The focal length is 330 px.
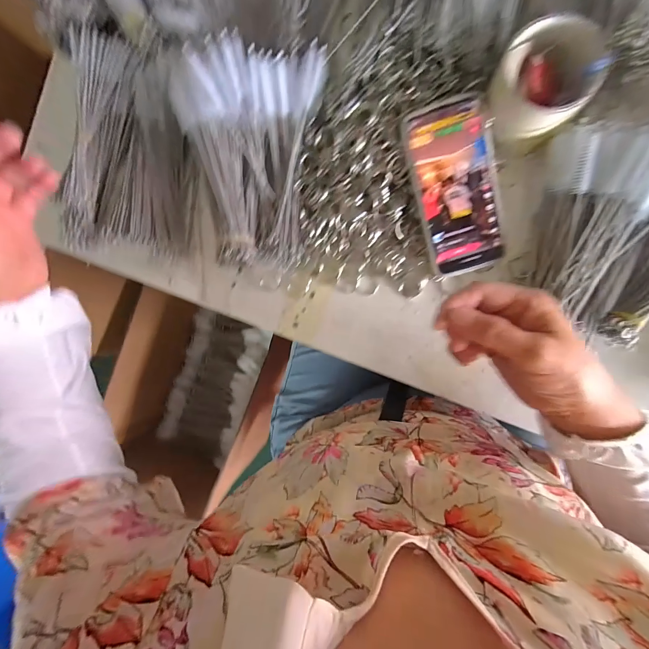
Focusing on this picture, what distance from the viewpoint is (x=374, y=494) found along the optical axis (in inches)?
8.95

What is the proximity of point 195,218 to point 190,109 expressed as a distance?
11.7cm

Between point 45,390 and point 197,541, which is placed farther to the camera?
point 45,390

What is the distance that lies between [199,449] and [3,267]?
776 millimetres

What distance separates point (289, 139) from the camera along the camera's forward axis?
35.2cm

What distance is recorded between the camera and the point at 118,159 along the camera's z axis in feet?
1.32

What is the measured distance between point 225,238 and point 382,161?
0.614ft

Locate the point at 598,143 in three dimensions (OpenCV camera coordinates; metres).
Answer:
(0.246, -0.162, 0.291)

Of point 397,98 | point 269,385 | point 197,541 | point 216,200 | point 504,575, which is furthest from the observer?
point 269,385

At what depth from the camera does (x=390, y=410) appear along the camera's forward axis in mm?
368

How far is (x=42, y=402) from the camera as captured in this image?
27.4 centimetres

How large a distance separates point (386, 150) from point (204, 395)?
2.678ft

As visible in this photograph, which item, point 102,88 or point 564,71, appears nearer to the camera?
point 564,71

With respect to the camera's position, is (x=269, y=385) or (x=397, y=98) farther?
(x=269, y=385)

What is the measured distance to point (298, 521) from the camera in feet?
0.72

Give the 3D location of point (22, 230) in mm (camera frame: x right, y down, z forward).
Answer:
(-242, -75, 261)

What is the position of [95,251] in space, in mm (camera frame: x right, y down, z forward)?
(-286, -92, 406)

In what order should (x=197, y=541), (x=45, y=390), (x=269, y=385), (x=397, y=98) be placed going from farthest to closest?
(x=269, y=385), (x=397, y=98), (x=45, y=390), (x=197, y=541)

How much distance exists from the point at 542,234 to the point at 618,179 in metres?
0.07

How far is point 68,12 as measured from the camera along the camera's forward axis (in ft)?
1.20

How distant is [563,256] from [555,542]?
261 mm

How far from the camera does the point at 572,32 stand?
10.81 inches

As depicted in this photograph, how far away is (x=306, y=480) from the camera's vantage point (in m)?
0.25
